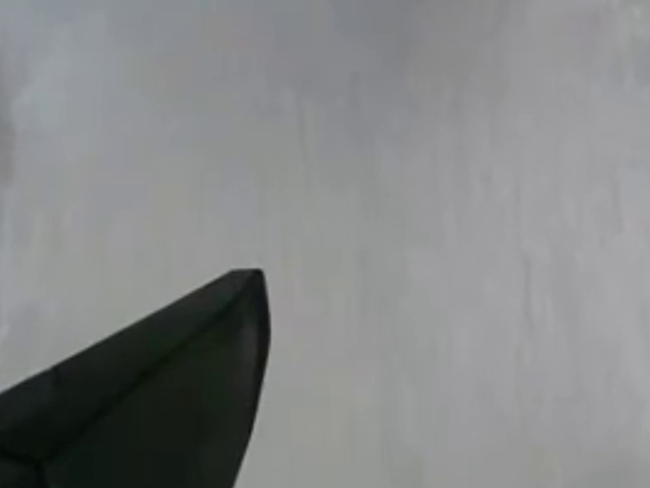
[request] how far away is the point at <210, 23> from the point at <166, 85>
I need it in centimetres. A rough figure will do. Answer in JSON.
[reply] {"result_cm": 4}
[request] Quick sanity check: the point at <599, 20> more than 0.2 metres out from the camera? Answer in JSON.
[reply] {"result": true}
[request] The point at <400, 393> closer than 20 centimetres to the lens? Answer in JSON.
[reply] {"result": false}
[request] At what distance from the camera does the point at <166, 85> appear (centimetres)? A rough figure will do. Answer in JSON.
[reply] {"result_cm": 45}
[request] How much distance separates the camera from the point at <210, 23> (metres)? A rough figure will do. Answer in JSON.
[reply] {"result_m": 0.45}
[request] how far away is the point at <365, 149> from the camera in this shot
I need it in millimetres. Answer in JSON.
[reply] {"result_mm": 400}
